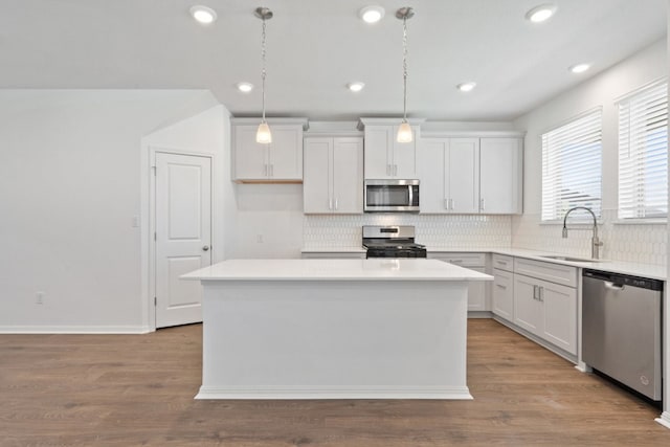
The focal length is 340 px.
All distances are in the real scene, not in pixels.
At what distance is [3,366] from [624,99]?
560cm

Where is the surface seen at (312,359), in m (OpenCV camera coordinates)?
(-0.15, 0.90, 2.28)

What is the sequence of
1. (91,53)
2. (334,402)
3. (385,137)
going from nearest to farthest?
(334,402), (91,53), (385,137)

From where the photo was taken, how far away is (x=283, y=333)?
227cm

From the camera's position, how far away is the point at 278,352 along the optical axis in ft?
7.46

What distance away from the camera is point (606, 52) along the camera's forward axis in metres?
2.78

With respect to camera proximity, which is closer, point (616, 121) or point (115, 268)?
point (616, 121)

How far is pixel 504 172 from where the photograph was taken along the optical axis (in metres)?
4.43

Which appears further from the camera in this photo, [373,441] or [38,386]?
[38,386]

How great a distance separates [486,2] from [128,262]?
397 cm

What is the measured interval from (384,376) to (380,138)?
2.90 m

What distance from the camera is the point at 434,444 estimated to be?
183cm

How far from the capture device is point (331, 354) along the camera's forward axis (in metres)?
2.28

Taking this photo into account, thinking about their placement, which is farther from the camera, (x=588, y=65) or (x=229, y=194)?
(x=229, y=194)

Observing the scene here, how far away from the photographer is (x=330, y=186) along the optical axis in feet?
14.3

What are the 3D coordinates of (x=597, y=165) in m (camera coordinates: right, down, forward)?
(2.46, -0.54, 3.23)

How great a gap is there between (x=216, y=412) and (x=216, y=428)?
158 millimetres

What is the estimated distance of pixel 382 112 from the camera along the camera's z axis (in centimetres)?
423

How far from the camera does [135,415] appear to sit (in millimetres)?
2104

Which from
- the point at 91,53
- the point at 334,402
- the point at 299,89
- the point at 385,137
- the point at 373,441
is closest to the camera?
the point at 373,441

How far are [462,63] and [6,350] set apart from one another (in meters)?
4.85

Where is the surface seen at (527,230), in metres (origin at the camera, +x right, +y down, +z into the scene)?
(2.41, 0.09, 4.33)

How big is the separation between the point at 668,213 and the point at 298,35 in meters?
2.62
